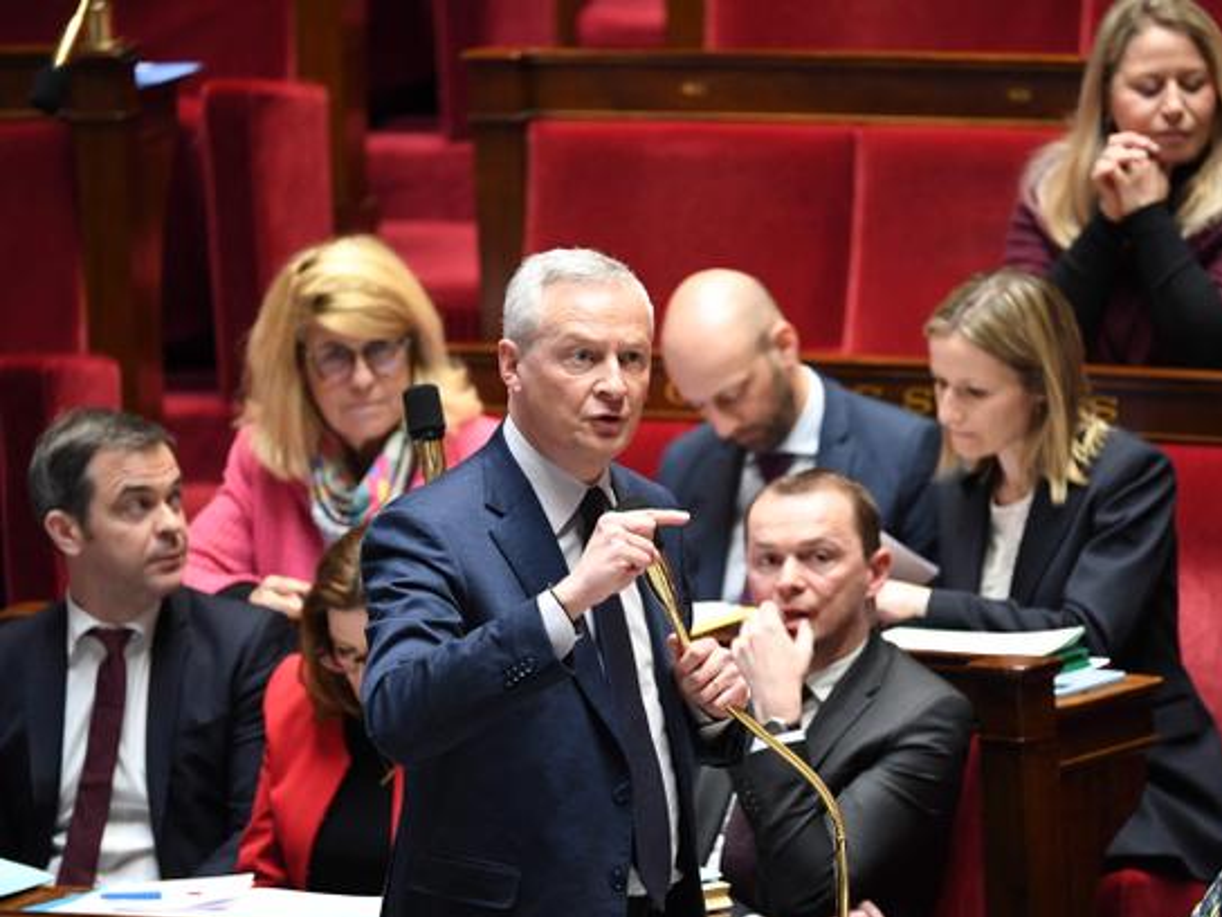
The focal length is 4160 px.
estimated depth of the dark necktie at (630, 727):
4.23 m.
